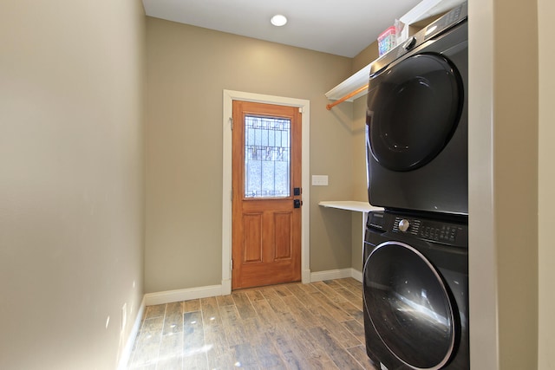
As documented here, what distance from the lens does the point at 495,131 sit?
71 cm

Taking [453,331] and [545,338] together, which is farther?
[453,331]

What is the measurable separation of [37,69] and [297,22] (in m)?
2.35

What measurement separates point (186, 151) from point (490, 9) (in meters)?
2.33

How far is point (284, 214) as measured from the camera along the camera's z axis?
2.76 meters

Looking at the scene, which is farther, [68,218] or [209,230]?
[209,230]

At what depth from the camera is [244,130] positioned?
2.62 metres

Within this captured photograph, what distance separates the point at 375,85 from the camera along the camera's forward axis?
1.36 meters

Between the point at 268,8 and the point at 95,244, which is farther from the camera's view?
the point at 268,8

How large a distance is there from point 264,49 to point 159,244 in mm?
2382

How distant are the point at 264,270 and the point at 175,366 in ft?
4.23

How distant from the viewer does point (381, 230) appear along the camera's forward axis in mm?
1322

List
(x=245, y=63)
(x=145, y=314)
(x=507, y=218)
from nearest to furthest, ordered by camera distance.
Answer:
(x=507, y=218) → (x=145, y=314) → (x=245, y=63)

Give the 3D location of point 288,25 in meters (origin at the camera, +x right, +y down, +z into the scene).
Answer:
(0.11, -1.64, 2.46)

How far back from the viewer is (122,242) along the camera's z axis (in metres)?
1.50

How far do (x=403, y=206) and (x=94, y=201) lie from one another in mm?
1452

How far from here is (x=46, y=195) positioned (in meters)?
0.72

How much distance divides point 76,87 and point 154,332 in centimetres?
181

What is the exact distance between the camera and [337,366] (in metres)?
1.48

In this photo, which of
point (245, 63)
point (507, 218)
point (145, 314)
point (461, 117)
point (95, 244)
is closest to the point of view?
point (507, 218)

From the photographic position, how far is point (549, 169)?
738 mm

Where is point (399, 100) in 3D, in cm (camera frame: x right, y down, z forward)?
(61, -42, 119)

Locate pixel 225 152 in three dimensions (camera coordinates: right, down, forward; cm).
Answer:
(-55, -34, 253)
